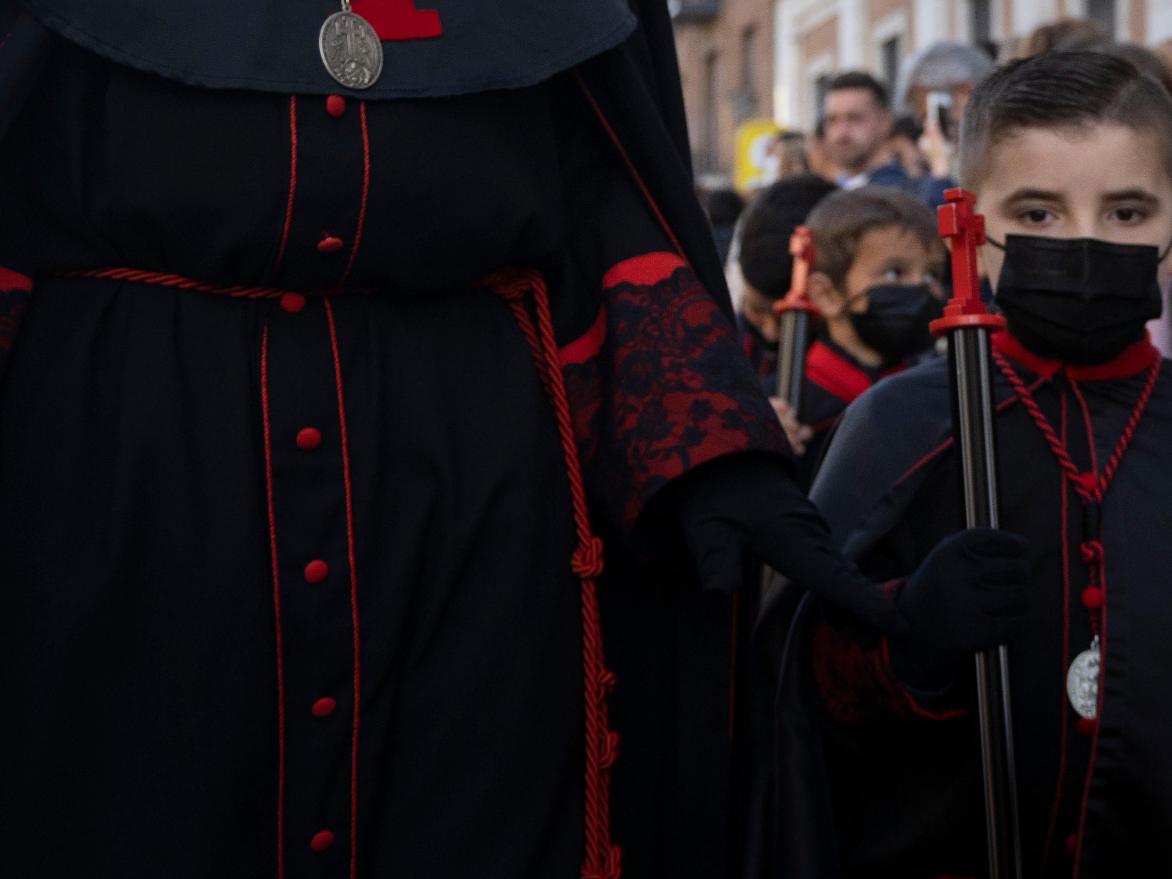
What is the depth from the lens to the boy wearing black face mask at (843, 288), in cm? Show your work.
Edges: (872, 187), (873, 379)
Physical size across the view ~ 39.4 cm
Size in pixels = sqrt((873 - 872)**2 + (379 - 187)**2) = 192 px
Focal length ~ 2220 px
Distance from the camera = focal length * physical size / size in pixels = 2220 * 39.4 / 192 = 455.6 cm
